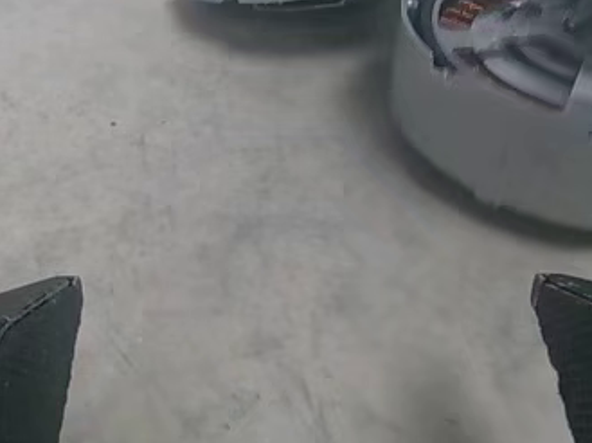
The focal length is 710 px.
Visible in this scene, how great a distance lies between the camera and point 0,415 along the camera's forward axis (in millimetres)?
70

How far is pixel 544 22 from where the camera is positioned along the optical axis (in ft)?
0.501

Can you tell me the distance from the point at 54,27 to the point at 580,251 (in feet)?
0.511

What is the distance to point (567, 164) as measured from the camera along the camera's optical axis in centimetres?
13.6

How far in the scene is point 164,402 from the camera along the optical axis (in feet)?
0.381

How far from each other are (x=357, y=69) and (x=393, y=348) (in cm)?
9.3

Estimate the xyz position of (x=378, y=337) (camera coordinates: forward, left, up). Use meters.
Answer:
(0.129, -0.014, -0.021)

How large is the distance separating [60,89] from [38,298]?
11.1 centimetres

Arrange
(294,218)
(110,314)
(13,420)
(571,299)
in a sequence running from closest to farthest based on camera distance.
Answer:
(13,420)
(571,299)
(110,314)
(294,218)

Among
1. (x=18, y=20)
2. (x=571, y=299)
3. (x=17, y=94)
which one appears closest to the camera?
(x=571, y=299)

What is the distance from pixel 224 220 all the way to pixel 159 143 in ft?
0.104

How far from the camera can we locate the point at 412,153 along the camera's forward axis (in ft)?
0.555

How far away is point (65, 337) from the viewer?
0.096 m

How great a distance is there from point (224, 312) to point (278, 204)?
0.106ft

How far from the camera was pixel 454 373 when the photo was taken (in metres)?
0.124

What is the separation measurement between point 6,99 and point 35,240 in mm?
56

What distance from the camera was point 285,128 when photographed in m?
0.175

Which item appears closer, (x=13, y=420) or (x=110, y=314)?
(x=13, y=420)

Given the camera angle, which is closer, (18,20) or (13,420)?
(13,420)

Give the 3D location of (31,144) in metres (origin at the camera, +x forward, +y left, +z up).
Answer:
(0.166, 0.063, 0.018)

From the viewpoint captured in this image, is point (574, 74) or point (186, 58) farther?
point (186, 58)

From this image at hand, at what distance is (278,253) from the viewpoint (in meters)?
0.143

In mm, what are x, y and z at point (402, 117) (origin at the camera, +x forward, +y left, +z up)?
(163, -23, 23)
